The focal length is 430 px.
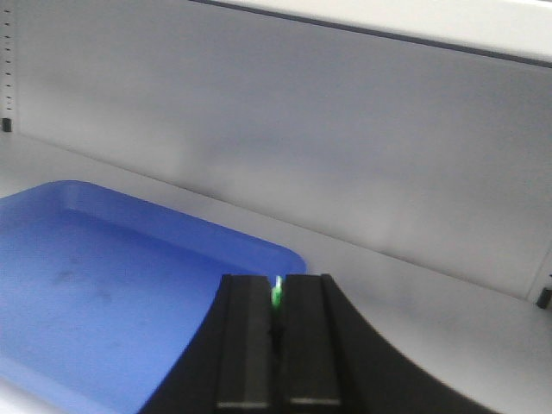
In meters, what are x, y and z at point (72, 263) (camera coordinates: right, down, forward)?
(-0.199, 0.069, 0.421)

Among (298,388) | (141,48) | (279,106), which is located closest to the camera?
(298,388)

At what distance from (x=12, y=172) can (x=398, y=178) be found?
527mm

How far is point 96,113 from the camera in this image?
67.8cm

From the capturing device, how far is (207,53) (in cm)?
58.9

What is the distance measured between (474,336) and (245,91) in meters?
0.404

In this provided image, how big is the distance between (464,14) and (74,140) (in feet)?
2.234

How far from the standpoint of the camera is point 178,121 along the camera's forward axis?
2.076 ft

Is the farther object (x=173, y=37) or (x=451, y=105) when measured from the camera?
(x=173, y=37)

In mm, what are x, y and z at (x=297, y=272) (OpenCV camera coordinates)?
(21, 81, 435)

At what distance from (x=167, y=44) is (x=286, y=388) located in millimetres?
601

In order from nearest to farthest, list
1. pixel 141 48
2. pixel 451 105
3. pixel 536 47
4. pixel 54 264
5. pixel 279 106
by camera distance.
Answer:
1. pixel 536 47
2. pixel 54 264
3. pixel 451 105
4. pixel 279 106
5. pixel 141 48

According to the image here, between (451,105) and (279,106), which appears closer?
(451,105)

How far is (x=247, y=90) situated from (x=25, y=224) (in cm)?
31.5

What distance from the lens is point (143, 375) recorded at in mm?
313

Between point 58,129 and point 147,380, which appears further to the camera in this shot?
point 58,129

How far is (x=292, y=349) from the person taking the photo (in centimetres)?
8.9

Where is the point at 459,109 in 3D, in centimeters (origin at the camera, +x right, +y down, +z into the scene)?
(21.4, -9.8, 50.3)

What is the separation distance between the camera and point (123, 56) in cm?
63.3

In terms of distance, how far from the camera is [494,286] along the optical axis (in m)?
0.540

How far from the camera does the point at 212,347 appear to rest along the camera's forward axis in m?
0.085

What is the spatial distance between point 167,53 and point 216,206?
228 mm

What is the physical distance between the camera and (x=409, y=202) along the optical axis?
1.801 ft
